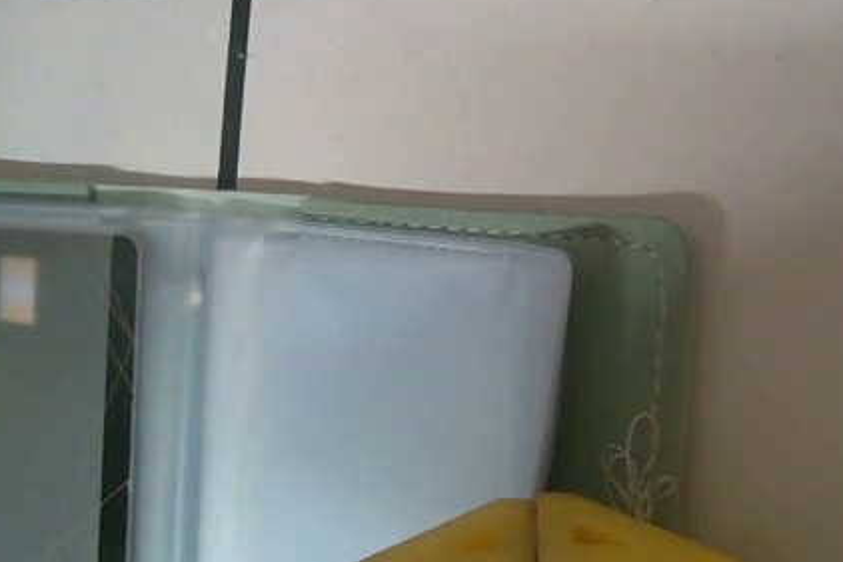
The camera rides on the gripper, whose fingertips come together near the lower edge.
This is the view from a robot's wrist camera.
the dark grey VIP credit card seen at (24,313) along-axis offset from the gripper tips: 5.2 cm
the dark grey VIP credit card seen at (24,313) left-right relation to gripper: Left
